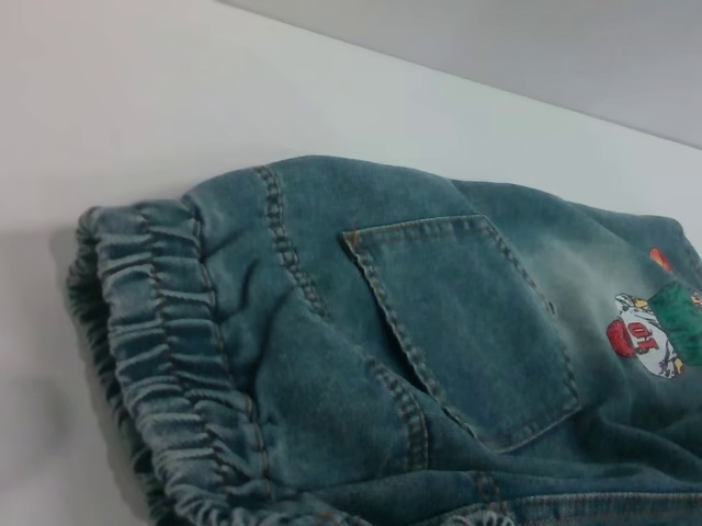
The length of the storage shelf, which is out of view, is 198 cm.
Depth of the back pocket at [472, 330] from the viewer? Report lengths in centimeters. Reply in plain English. The z-distance from the camera to the back pocket at [472, 330] is 32.5 centimeters.
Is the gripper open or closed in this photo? The gripper is not visible in the photo, so its state cannot be determined.
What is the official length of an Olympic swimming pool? An Olympic swimming pool is 50 metres long.
I'd like the distance from the camera to pixel [396, 57]. Report lengths in centimeters. Reply in plain English. The camera sees pixel [396, 57] at a depth of 44.6 centimeters.
Straight-line distance, the back pocket at [472, 330] to pixel [74, 78]? Report lengths in centimeters. Reply in plain English. The back pocket at [472, 330] and pixel [74, 78] are 21.1 centimeters apart.
Hey, which is nearer the camera, pixel [402, 198] or the waist at [166, 351]? Reply in plain English. For pixel [402, 198] versus the waist at [166, 351], closer to the camera is the waist at [166, 351].
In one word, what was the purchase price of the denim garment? Unknown
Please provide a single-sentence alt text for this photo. A blue denim garment with an elasticated waistband, a stitched pocket and a colorful decoration lies on a white surface.
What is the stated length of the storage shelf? 198 cm
